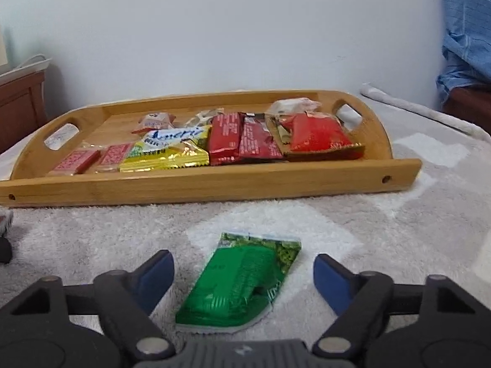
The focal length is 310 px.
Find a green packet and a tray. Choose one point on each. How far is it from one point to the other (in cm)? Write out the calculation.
Green packet: pixel (235, 291), depth ≈ 14.1 cm
Tray: pixel (377, 172), depth ≈ 22.0 cm
Difference in the image plane ≈ 11.9 cm
Depth difference = 22.0 − 14.1 = 7.9 cm
Straight-line distance = √(difference in the image plane² + depth difference²) = √(11.9² + 7.9²) = 14.3 cm
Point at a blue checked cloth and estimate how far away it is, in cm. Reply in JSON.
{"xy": [489, 34], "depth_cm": 47.9}
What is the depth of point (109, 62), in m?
0.65
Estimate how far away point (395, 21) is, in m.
0.58
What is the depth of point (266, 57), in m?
0.64
